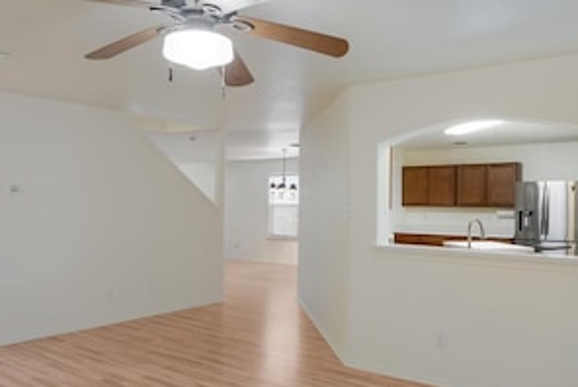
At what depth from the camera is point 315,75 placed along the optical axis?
4.13 m

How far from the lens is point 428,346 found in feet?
13.2

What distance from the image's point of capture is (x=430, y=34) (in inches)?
121

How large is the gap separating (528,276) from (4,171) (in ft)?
16.0

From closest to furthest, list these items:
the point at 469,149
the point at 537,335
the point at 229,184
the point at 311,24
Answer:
the point at 311,24 → the point at 537,335 → the point at 469,149 → the point at 229,184

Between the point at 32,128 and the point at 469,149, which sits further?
the point at 469,149

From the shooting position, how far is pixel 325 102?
5.34 metres

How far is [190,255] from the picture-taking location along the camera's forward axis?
6985 mm

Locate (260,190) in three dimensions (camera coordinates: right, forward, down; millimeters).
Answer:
(-610, 11655, -74)

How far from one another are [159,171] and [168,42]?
4724 mm

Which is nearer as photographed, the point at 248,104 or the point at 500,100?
the point at 500,100

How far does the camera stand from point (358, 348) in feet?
14.5

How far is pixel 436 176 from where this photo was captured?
8.24 m

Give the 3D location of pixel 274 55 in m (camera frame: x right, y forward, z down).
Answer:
(-0.09, 3.62, -0.98)

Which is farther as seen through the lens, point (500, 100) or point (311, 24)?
point (500, 100)

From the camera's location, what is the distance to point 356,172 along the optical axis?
14.8ft

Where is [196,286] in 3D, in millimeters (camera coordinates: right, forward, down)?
(-1256, 7040, 1277)

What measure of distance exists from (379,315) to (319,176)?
7.13 ft

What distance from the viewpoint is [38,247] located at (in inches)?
213

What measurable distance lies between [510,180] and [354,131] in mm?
4070

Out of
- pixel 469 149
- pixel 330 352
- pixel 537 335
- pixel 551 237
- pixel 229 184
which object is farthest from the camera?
pixel 229 184

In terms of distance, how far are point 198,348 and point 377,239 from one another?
211cm

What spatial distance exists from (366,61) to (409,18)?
903 mm
